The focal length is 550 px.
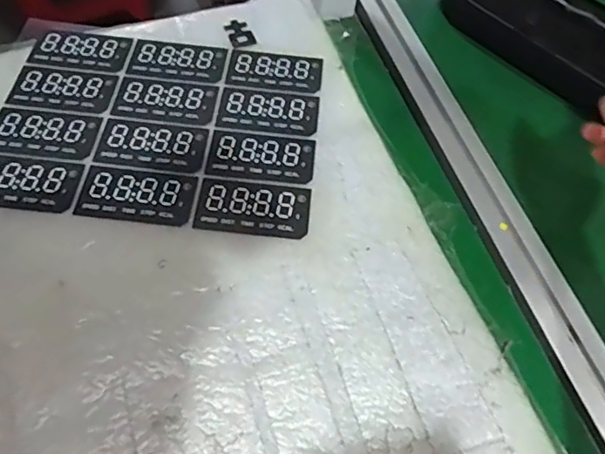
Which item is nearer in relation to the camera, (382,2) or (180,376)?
(180,376)

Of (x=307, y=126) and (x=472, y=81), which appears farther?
(x=472, y=81)

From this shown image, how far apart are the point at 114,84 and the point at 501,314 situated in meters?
0.39

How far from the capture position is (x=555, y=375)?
408 mm

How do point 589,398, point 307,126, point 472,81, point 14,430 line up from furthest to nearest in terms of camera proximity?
point 472,81
point 307,126
point 589,398
point 14,430

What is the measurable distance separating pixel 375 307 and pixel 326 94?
215 mm

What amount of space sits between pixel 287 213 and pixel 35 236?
0.647 ft

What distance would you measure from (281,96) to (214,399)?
277 millimetres

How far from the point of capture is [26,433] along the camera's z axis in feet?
1.15

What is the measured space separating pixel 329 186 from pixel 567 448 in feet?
0.83

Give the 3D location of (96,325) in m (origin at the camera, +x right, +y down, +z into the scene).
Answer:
(-0.146, 0.068, 0.389)

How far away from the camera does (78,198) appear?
0.44 m

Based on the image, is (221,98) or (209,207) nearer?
(209,207)

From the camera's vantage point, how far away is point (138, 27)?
554 millimetres

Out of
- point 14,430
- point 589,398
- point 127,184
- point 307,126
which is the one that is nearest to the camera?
point 14,430

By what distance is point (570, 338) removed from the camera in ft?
1.40

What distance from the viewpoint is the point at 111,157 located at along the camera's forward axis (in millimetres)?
460

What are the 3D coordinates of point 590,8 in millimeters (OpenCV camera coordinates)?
(335, -257, 625)

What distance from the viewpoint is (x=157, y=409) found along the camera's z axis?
366mm

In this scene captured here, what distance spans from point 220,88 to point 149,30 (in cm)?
11.8

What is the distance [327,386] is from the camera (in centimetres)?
38.4

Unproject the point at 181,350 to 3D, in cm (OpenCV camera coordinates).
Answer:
(-8.5, 8.4, 38.5)

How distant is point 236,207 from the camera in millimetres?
445
